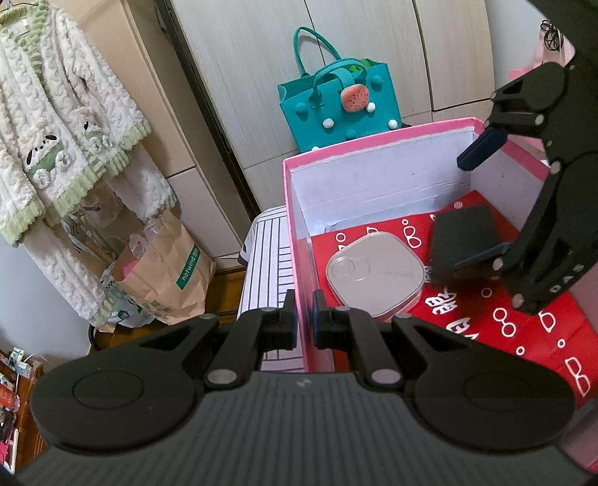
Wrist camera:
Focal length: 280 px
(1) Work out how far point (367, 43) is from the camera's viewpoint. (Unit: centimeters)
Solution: 69.9 centimeters
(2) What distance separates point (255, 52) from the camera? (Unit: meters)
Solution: 0.669 meters
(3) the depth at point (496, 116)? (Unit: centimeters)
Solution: 15.6 centimeters
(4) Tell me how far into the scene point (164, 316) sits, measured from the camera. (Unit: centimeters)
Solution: 85.7 centimeters
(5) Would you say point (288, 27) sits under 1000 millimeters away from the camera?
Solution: yes
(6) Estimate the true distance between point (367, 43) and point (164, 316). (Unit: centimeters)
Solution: 111.6 centimeters
